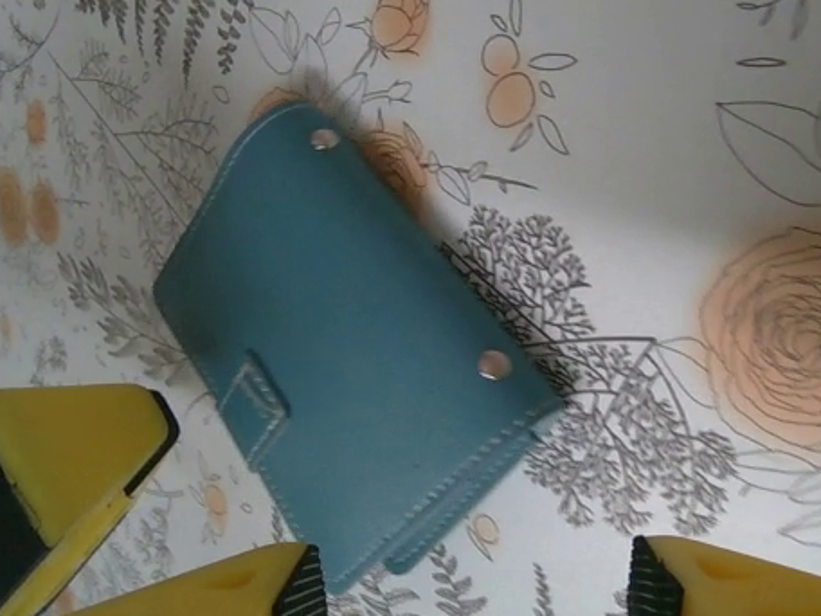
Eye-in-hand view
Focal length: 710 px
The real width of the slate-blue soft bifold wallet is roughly 11 cm.
